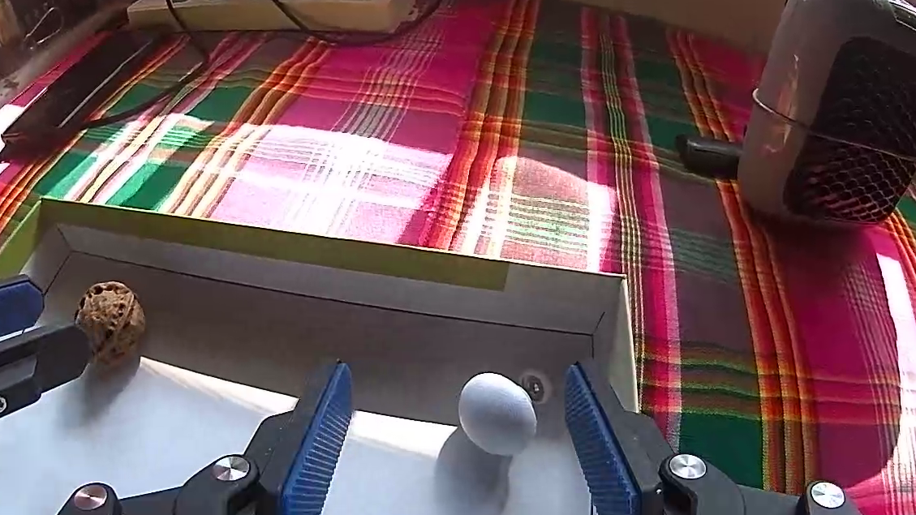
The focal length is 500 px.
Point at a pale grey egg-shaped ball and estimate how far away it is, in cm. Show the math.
Position in the image: (495, 409)
Edge pixels: (461, 391), (532, 438)
Apparent size = sqrt((532 - 461)^2 + (438 - 391)^2) = 85 px
Physical size: about 2.5 cm
Depth = focal length * physical size / apparent size = 500 * 2.5 / 85 = 14.7 cm
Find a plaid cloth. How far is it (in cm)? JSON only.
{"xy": [518, 127], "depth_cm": 26.1}
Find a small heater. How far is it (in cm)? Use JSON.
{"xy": [855, 83], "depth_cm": 15.6}
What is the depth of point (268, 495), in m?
0.07
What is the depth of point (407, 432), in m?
0.15
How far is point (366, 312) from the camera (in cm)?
17.7
